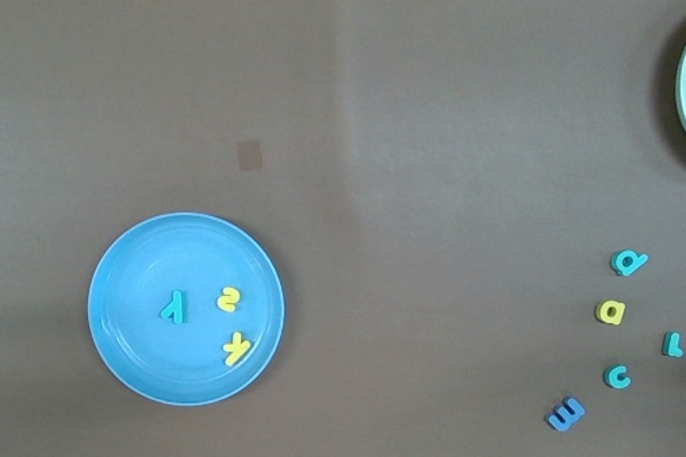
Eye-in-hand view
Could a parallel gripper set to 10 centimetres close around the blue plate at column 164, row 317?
no
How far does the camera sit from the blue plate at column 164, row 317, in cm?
54.6 centimetres
